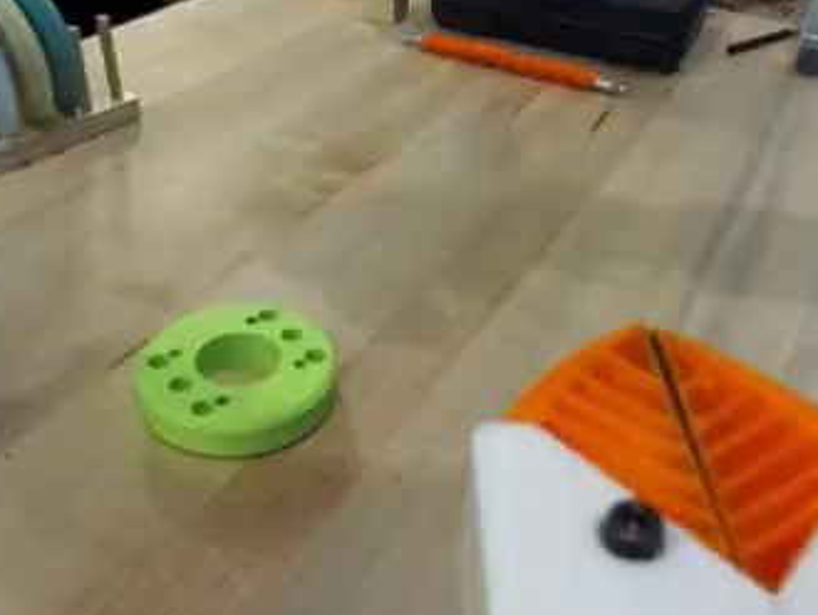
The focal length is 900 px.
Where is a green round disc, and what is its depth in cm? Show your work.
Pixel: (234, 378)
Edges: (135, 381), (333, 381)
Size in the image = 333 − 135 = 198 px
Real size ≈ 8.6 cm
Distance = focal length × real size ÷ size in the image = 900 × 8.6 ÷ 198 = 39.1 cm
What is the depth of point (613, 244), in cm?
54.5
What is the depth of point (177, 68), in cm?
72.4
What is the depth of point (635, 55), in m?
0.771
